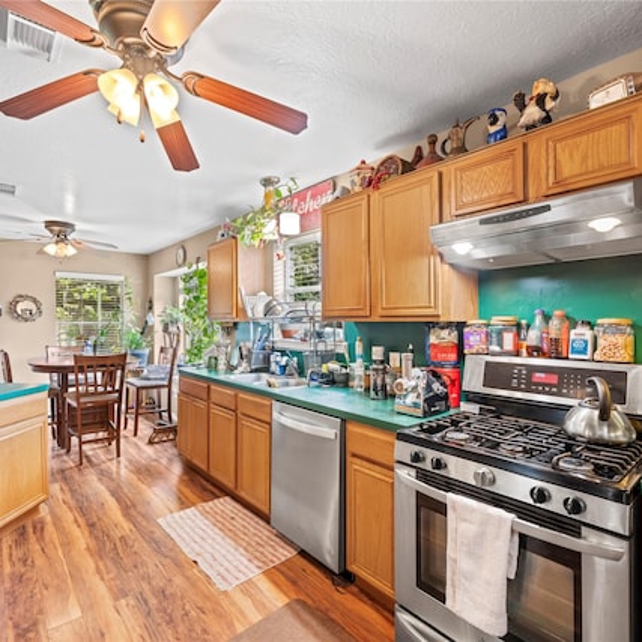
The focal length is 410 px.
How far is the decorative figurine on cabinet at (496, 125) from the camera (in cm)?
192.6
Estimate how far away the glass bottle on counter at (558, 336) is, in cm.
185.0
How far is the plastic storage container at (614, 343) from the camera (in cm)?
168.1
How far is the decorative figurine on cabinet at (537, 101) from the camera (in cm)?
176.8
